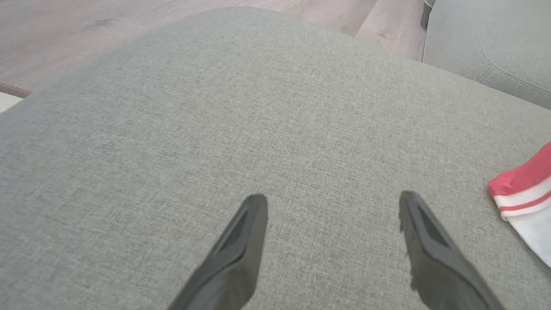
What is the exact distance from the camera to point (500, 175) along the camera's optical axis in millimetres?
215

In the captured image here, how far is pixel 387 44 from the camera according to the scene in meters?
1.408

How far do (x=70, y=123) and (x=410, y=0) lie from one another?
221.8 cm

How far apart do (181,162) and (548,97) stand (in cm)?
61.7

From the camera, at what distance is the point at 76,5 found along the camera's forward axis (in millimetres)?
1132

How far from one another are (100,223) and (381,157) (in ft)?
0.554

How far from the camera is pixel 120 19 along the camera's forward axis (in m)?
1.117

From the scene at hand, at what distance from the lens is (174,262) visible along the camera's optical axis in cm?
16.4

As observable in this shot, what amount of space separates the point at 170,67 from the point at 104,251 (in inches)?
6.68

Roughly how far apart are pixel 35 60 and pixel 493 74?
1.009 meters

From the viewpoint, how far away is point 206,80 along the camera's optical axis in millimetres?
280

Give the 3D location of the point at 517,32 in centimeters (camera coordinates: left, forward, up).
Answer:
(-49.7, 64.0, 25.7)

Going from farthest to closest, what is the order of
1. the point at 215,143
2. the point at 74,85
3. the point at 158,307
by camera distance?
the point at 74,85, the point at 215,143, the point at 158,307

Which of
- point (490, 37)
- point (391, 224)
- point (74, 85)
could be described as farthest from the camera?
point (490, 37)

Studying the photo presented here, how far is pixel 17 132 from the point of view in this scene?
0.746 ft

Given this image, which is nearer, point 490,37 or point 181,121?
point 181,121

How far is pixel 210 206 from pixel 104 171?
0.206ft

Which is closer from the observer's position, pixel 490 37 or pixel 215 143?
pixel 215 143

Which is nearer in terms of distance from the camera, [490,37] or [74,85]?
[74,85]

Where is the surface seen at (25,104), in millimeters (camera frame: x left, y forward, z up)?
(167, 255, 33)

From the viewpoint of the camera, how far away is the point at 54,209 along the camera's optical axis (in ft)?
0.595

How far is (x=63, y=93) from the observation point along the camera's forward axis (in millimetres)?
262

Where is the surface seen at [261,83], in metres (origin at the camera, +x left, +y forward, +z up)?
(0.011, 0.284, 0.058)
